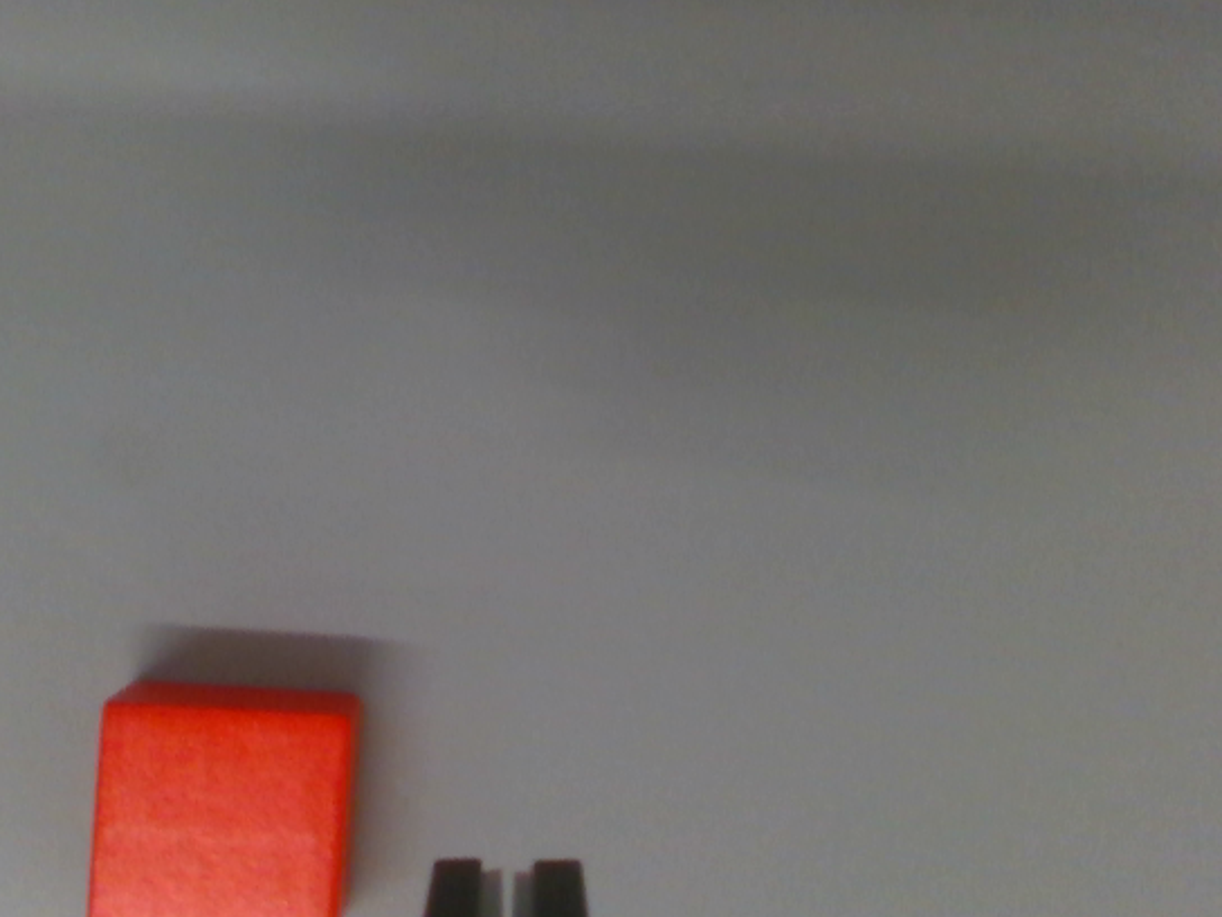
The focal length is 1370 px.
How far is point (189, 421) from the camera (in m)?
0.26
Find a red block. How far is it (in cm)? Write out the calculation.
Position in the image: (225, 781)
Opposite edges: (97, 810), (346, 828)
Apparent size = sqrt((346 - 97)^2 + (828 - 810)^2) = 250 px
Actual size ≈ 4.3 cm
Distance from the camera = focal length * actual size / apparent size = 1370 * 4.3 / 250 = 23.6 cm
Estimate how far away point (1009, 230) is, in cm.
26.6
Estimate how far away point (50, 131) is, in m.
0.26
